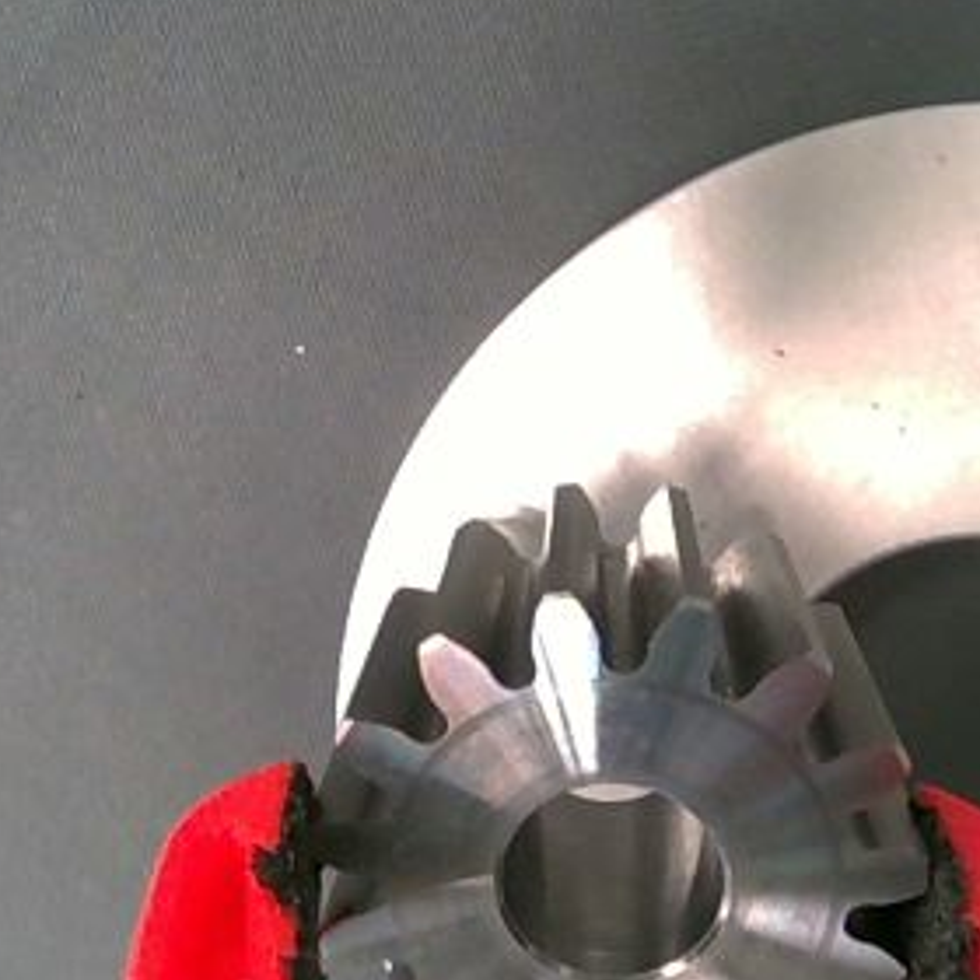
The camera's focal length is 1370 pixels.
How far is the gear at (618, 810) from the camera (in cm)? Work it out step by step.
Actual span ≈ 3.9 cm
Opposite edges: (327, 817), (905, 804)
Span in pixels = √((905 − 327)² + (817 − 804)²) = 578 px
Depth = focal length × actual span / span in pixels = 1370 × 3.9 / 578 = 9.2 cm
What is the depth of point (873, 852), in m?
0.088
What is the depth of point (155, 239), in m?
0.148
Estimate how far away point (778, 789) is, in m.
0.088
